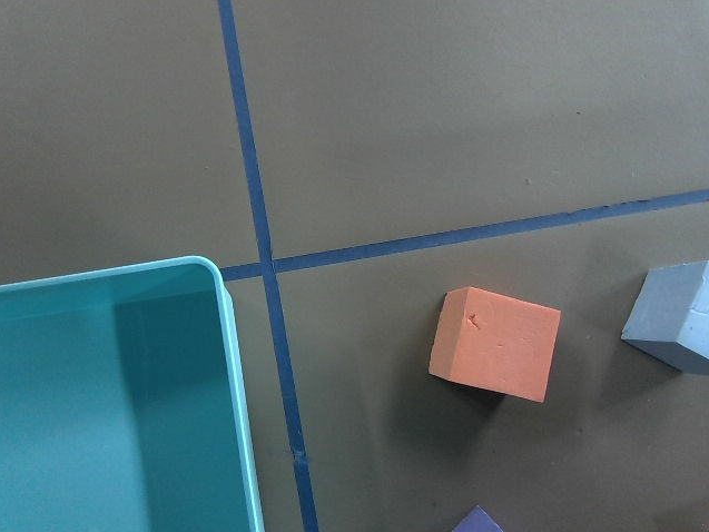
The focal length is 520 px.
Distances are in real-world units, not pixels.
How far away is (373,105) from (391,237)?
0.336 ft

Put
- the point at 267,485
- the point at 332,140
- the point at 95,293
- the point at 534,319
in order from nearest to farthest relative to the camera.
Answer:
the point at 95,293 → the point at 534,319 → the point at 267,485 → the point at 332,140

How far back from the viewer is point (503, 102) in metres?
0.41

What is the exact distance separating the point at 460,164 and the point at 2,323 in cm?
34.3

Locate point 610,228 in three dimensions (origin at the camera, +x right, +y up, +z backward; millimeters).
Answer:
(200, 29, -405)

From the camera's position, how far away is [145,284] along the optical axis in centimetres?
30.4

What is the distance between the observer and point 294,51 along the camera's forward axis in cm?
39.2

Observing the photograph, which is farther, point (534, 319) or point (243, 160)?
point (243, 160)

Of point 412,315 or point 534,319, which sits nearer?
point 534,319

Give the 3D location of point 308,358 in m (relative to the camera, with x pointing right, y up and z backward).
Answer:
(-0.033, -0.066, -0.370)

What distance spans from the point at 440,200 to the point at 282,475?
0.752 feet

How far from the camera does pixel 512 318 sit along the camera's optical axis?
329 millimetres

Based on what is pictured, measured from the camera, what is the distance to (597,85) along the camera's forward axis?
0.42 metres

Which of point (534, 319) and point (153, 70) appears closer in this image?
point (534, 319)

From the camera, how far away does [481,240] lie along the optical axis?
15.46 inches

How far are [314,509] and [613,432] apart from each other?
229 mm

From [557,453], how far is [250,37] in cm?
38.5

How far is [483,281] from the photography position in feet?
1.28

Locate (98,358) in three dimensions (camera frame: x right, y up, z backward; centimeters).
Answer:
(-17.4, -6.3, -35.2)

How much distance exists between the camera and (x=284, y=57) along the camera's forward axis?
390 mm

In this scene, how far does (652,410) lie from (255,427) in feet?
0.98

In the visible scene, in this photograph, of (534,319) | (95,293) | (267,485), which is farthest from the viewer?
(267,485)

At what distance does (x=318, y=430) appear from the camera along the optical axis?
0.36 meters
